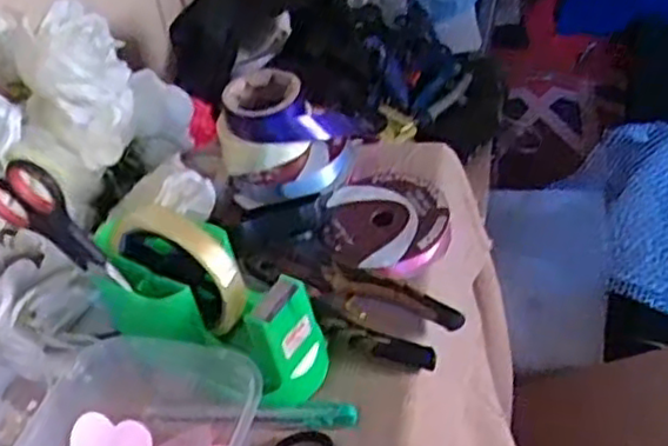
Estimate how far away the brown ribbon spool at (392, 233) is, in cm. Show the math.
Edge pixels: (319, 230), (450, 229)
Actual span ≈ 9.4 cm
Apparent span = √((450 − 319)² + (230 − 229)²) = 131 px
Focal length ≈ 790 px
Depth = focal length × actual span / apparent span = 790 × 9.4 / 131 = 56.7 cm
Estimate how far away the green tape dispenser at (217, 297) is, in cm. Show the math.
Edge pixels: (94, 241), (329, 359)
Actual span ≈ 15.8 cm
Apparent span = √((329 − 94)² + (359 − 241)²) = 263 px
Depth = focal length × actual span / apparent span = 790 × 15.8 / 263 = 47.5 cm
